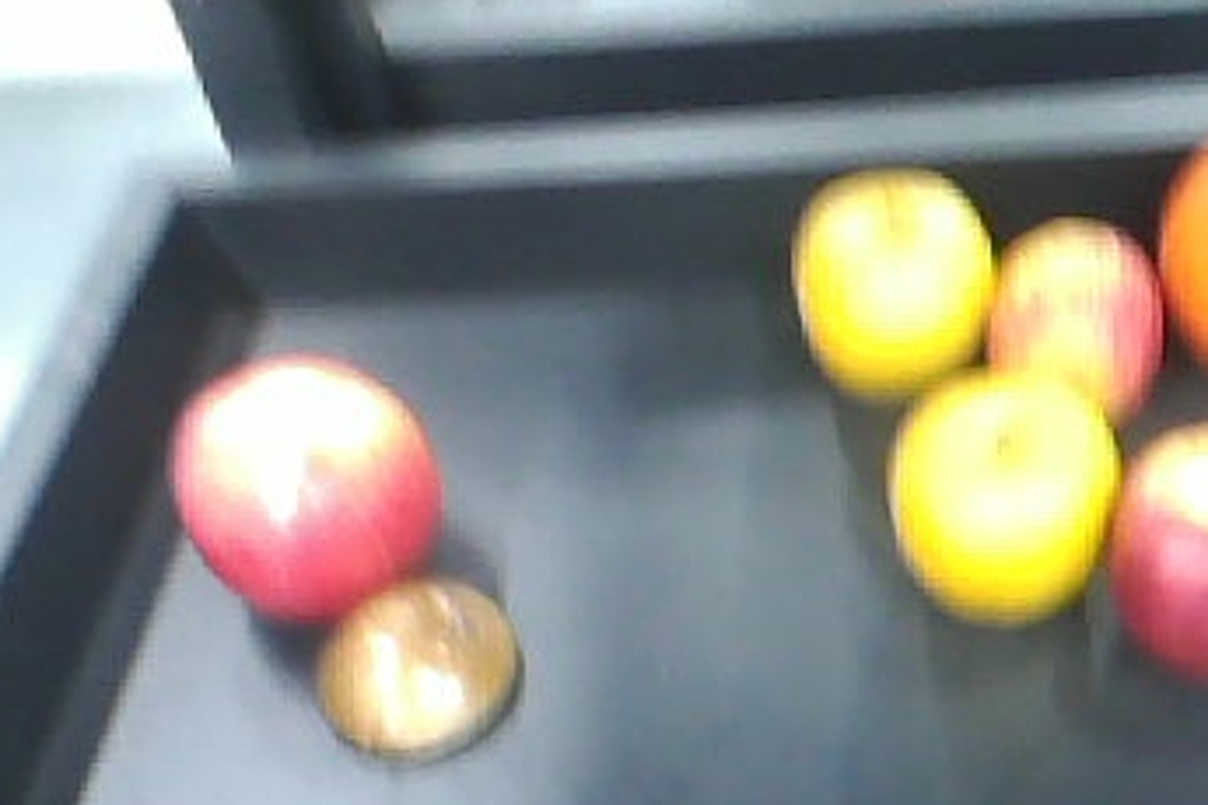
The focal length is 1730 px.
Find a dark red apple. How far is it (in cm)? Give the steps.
Location: (306, 481)
Endpoints: (238, 371), (373, 588)
Apparent size = sqrt((373 - 238)**2 + (588 - 371)**2) = 256 px
True size ~ 9.7 cm
Depth = focal length * true size / apparent size = 1730 * 9.7 / 256 = 65.6 cm
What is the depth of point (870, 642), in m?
0.629
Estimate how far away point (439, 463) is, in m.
0.716
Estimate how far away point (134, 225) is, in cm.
73.2
